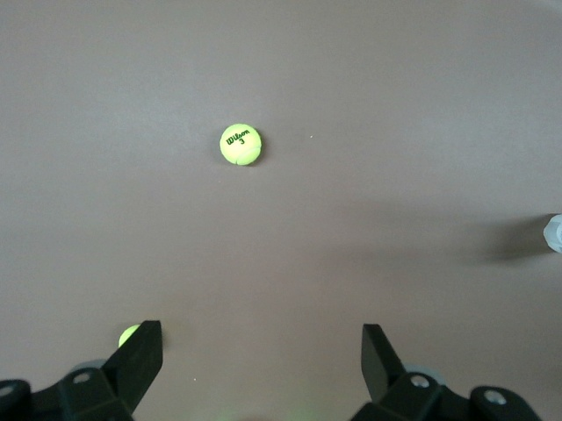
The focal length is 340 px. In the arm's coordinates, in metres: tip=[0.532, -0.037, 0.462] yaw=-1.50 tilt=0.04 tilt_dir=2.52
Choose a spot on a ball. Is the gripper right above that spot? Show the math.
Ball: pixel (241, 140)
Going straight down, the gripper lands at: (284, 217)
Error right in the image: about -0.068 m
Error up in the image: about 0.136 m
Image right, in the arm's axes = (cos(yaw), sin(yaw)) = (cos(-1.50), sin(-1.50)) = (0.071, -0.997)
Image up, in the arm's axes = (-sin(yaw), cos(yaw)) = (0.997, 0.071)
Move = error right * image right + error up * image up = -0.068 * (0.071, -0.997) + 0.136 * (0.997, 0.071) = (0.131, 0.077) m
Goal = tip + move = (0.532, -0.037) + (0.131, 0.077) = (0.663, 0.040) m
Distance to move = sqrt(0.131^2 + 0.077^2) = 0.152 m
Lined up (within 0.02 m)? 0.152 >= 0.02, so no
